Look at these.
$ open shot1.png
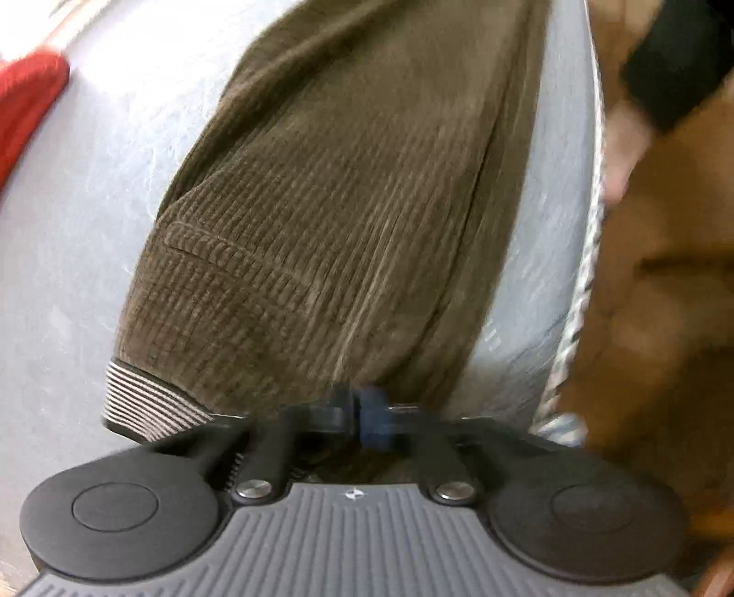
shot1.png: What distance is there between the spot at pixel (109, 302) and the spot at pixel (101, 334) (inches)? 1 inch.
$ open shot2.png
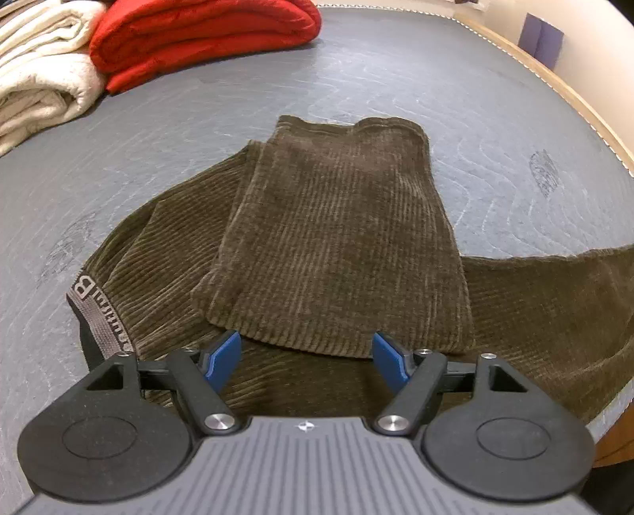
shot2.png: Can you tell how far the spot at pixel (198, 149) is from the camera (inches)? 17 inches.
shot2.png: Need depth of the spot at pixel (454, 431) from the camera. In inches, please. 2 inches.
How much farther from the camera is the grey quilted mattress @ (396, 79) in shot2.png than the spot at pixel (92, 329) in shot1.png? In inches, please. 12 inches.
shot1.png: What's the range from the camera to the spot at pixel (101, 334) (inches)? 8 inches.
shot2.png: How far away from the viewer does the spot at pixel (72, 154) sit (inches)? 19 inches.
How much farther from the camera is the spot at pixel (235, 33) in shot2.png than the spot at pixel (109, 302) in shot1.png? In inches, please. 13 inches.
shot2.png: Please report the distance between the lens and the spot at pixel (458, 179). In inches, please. 15 inches.
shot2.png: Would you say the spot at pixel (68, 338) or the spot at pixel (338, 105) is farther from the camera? The spot at pixel (338, 105).
